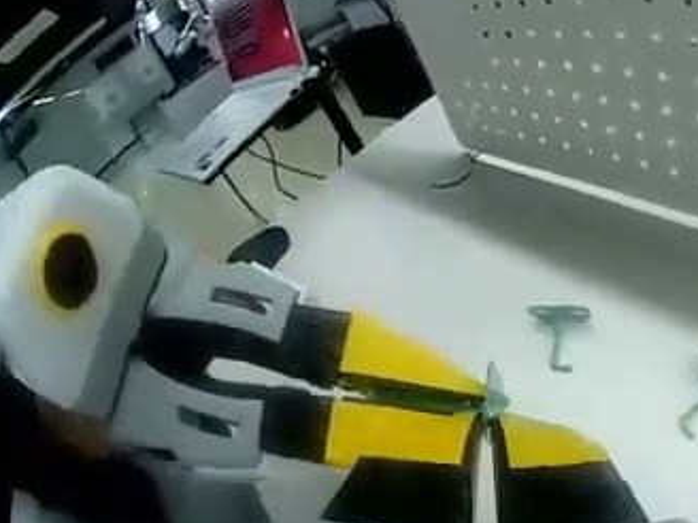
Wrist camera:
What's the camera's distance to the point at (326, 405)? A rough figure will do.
0.13 m
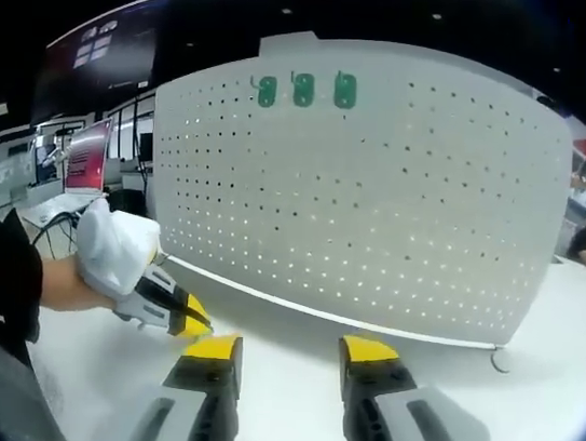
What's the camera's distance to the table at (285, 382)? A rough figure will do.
0.21 m
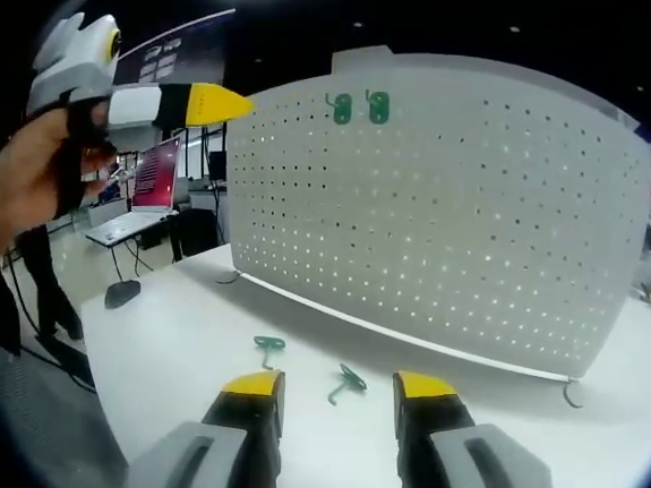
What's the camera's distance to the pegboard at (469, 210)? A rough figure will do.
0.23 m
